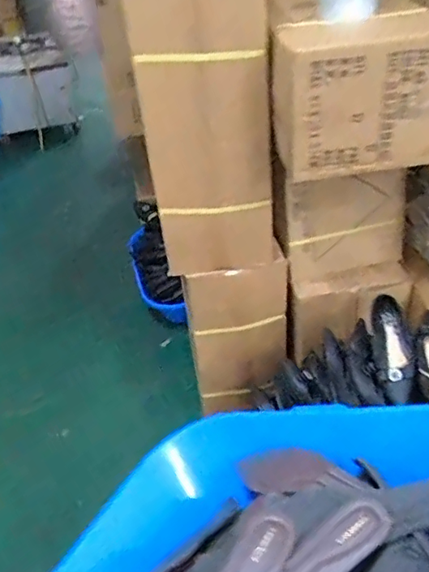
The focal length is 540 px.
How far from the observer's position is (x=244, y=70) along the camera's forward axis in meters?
1.05

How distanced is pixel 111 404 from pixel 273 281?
36.80 inches

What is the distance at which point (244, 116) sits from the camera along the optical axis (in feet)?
3.66

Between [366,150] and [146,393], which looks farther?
[146,393]

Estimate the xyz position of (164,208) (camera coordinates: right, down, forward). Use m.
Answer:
(-0.113, -0.176, 1.227)

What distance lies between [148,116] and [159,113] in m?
0.03

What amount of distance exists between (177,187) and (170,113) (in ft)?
0.55

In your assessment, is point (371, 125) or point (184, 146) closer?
point (371, 125)

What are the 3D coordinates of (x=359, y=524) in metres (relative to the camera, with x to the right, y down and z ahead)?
(0.148, 0.243, 0.559)

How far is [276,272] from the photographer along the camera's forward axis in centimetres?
136.7

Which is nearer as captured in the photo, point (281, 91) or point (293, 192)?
point (281, 91)

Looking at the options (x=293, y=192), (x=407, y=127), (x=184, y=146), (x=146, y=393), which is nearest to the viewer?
(x=407, y=127)

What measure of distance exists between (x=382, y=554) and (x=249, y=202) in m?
0.85

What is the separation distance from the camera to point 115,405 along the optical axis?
6.567ft

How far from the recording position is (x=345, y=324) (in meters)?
1.33

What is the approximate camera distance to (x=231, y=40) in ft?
3.31

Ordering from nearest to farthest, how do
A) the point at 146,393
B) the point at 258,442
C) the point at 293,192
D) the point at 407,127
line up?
the point at 258,442 → the point at 407,127 → the point at 293,192 → the point at 146,393

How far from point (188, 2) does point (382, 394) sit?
844 mm

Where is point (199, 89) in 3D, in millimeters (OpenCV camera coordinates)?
(-31, -391, 1077)

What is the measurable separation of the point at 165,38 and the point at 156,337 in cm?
120.2

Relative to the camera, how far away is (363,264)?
142.5 centimetres

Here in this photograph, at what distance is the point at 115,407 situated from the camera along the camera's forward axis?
6.561ft

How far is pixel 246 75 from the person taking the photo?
1.05m
